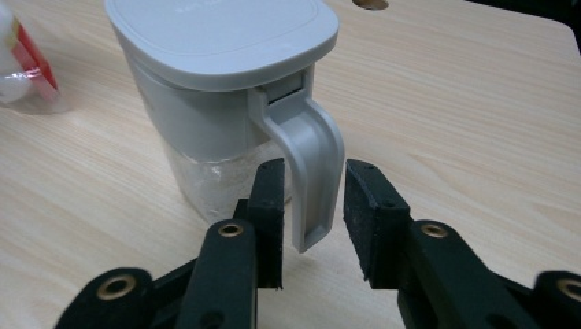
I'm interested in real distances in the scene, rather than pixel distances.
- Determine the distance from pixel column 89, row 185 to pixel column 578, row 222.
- The vector from pixel column 89, row 185 to pixel column 578, row 222 has a length of 12.7 inches.
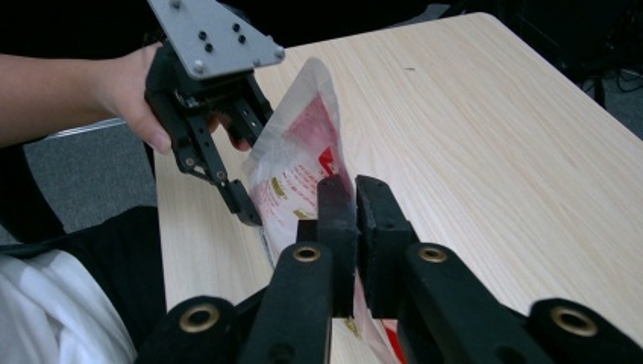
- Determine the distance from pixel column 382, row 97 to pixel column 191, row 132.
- The vector from pixel column 382, row 97 to pixel column 191, row 132 has a length of 11.9 inches.
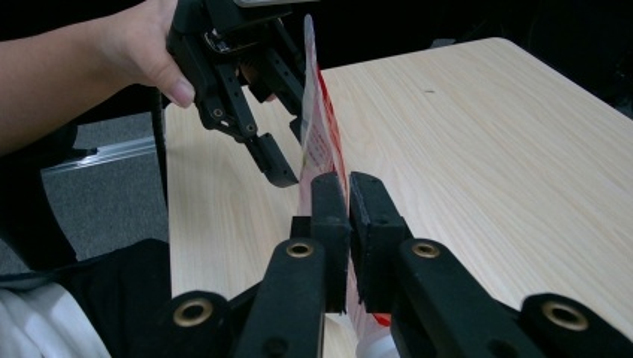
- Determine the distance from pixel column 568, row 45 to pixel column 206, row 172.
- The vector from pixel column 568, row 45 to pixel column 206, row 172 has a length of 59.2 inches.
